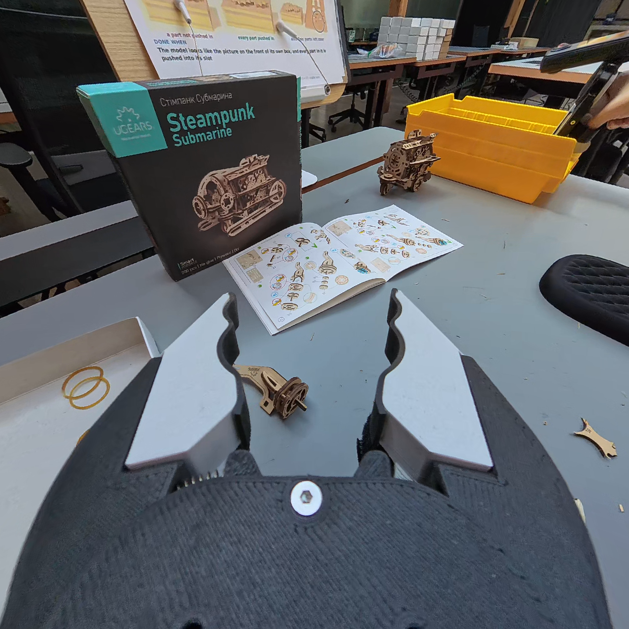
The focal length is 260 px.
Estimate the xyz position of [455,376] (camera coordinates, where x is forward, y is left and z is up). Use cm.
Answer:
(8.0, -4.3, -1.9)

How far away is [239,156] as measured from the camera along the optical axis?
275 millimetres

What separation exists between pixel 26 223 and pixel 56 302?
88.81 inches

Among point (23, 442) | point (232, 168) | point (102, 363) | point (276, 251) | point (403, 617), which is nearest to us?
point (403, 617)

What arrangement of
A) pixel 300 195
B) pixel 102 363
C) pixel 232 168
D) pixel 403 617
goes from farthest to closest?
pixel 300 195 > pixel 232 168 > pixel 102 363 > pixel 403 617

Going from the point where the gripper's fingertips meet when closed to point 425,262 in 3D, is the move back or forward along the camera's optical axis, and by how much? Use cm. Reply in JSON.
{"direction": "forward", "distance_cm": 19.6}

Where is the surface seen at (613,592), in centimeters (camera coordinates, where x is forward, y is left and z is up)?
(14.8, -16.7, -15.6)

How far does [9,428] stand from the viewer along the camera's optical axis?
19.6cm

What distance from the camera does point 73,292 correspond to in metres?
0.293

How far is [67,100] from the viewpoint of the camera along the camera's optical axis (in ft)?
2.569

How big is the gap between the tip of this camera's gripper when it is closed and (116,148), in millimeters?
199

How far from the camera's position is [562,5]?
4897 millimetres

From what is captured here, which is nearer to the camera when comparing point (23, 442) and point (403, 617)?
point (403, 617)

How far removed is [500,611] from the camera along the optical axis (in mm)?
38

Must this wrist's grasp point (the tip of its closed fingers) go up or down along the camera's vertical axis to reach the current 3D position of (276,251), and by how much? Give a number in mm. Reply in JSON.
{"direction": "up", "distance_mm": 66}

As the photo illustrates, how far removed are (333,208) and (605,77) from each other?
446 mm

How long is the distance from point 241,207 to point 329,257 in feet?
0.391

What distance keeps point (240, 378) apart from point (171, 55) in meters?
0.371

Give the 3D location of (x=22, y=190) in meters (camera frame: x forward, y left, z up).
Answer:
(2.009, 2.224, 0.947)

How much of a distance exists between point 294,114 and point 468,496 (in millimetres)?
352

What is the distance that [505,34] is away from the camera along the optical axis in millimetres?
4936

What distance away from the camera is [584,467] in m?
0.190

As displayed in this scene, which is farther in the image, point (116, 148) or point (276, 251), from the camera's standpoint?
point (276, 251)

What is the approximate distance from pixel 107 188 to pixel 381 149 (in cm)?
98.3

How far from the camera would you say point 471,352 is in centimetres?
25.5

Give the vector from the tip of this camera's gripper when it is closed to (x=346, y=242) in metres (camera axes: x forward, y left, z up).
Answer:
(0.215, -0.046, 0.086)

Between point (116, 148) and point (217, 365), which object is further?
point (116, 148)
